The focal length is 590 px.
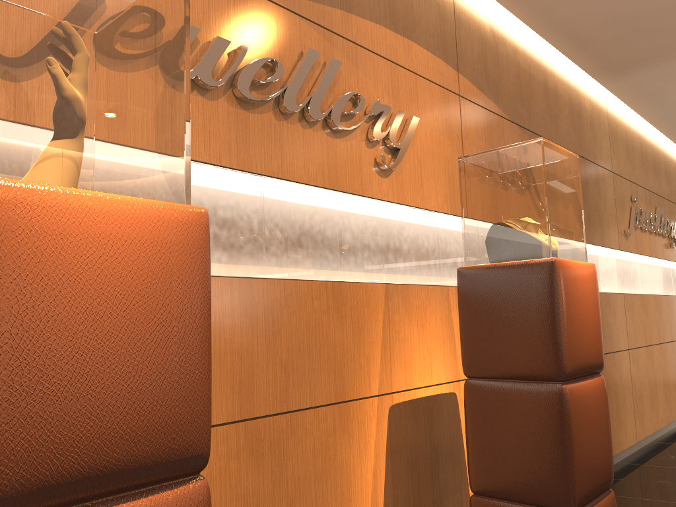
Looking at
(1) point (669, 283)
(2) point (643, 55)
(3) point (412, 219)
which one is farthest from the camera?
(1) point (669, 283)

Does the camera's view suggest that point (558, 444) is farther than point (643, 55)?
No

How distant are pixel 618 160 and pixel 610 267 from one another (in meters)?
1.19

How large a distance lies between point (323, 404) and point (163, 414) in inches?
58.4

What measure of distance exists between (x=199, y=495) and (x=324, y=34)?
2.16 meters

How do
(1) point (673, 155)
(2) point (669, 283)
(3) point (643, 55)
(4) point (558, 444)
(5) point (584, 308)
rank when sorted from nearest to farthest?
1. (4) point (558, 444)
2. (5) point (584, 308)
3. (3) point (643, 55)
4. (2) point (669, 283)
5. (1) point (673, 155)

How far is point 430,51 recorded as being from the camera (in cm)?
332

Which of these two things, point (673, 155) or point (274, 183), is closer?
point (274, 183)

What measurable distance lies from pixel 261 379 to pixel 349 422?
1.76 feet

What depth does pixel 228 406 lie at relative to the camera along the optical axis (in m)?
2.05

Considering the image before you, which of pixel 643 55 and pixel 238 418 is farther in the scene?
pixel 643 55

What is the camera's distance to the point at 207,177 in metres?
2.10

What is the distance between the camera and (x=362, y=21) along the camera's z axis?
9.41 feet

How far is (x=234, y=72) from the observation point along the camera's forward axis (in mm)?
2230

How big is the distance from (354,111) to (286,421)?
1.39 m

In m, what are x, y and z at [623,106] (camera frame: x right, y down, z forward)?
(2.92, -1.50, 5.98)

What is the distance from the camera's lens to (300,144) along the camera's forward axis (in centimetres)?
246

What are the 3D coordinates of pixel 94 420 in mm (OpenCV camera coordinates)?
(-370, 254, 889)

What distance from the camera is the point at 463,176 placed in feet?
8.68

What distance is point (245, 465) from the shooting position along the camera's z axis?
6.83 ft

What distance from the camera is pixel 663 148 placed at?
7.13 meters

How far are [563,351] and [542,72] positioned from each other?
295 cm

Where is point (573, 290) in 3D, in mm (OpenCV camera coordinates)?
(950, 148, 2363)
